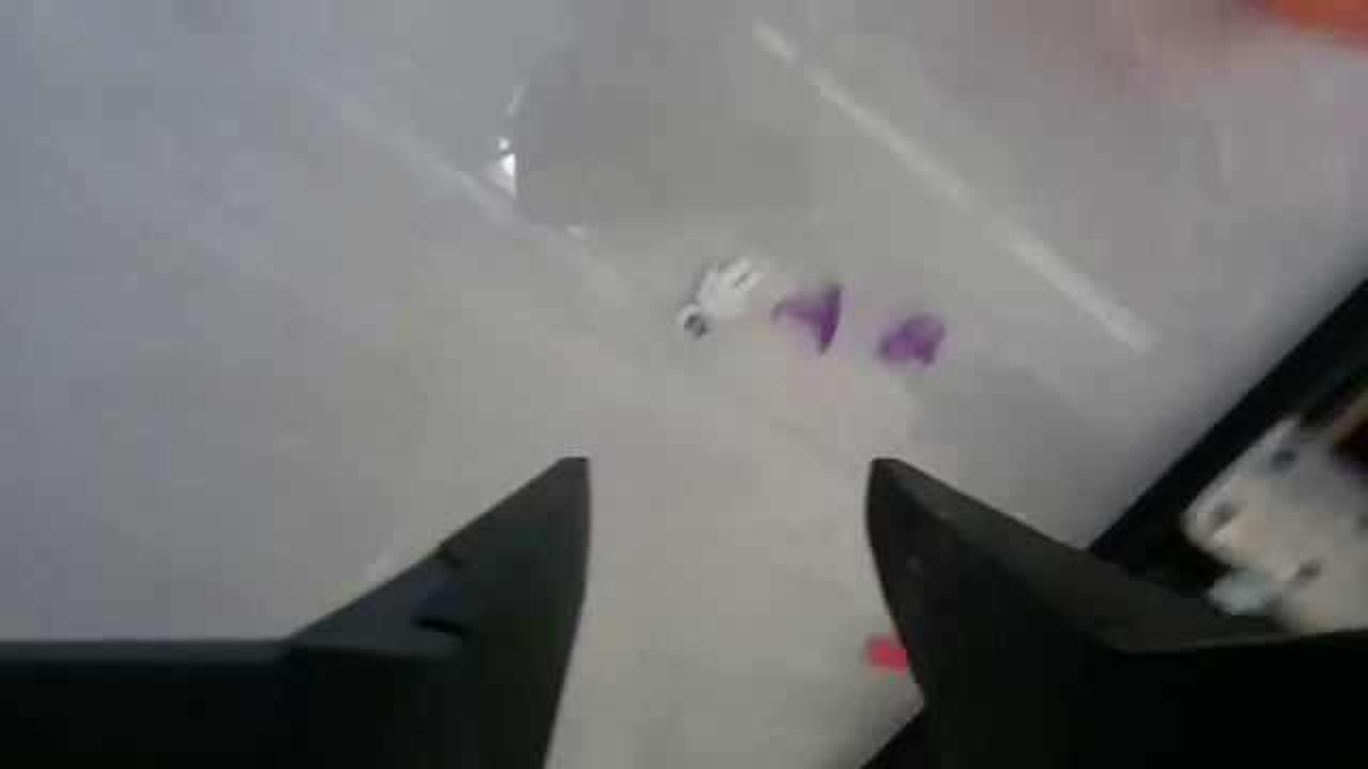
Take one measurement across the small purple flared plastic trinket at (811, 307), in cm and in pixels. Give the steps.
True size ≈ 2.0 cm
Endpoints: (793, 295), (837, 325)
Size in pixels = sqrt((837 - 793)^2 + (325 - 295)^2) = 53 px
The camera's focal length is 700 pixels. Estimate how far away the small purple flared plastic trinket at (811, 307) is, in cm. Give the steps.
Depth = focal length * true size / size in pixels = 700 * 2.0 / 53 = 26.4 cm
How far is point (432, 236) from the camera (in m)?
0.23
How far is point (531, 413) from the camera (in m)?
0.26
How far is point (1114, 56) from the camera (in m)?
0.22
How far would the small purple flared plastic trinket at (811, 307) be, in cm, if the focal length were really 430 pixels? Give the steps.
Depth = focal length * true size / size in pixels = 430 * 2.0 / 53 = 16.2 cm
